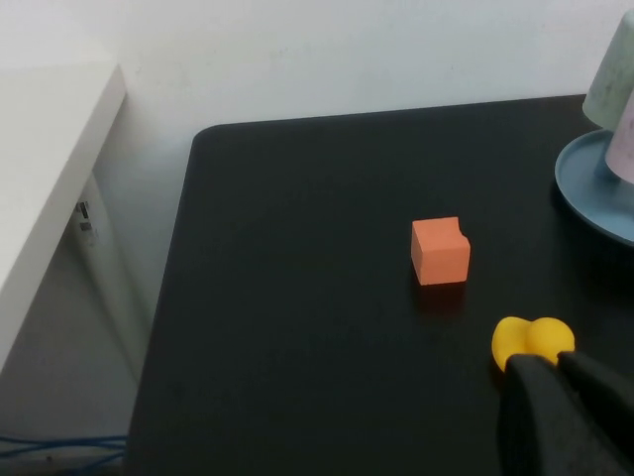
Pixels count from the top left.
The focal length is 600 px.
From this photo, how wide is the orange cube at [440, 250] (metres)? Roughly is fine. 0.05
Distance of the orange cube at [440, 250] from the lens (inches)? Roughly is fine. 18
